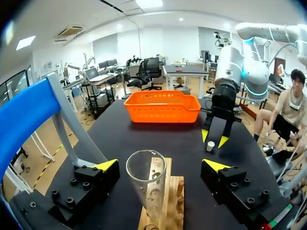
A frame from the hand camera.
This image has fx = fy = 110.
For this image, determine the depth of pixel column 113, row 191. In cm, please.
Its depth is about 21.4 cm.
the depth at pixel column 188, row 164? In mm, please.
The camera is 269 mm from pixel column 188, row 164.
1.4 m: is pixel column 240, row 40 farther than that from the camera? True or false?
true
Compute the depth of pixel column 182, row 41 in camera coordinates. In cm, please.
Estimated at 408.1 cm.
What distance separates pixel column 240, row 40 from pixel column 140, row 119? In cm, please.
My estimate is 630.1 cm.
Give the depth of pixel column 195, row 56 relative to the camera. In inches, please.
Estimated at 170.6 in.
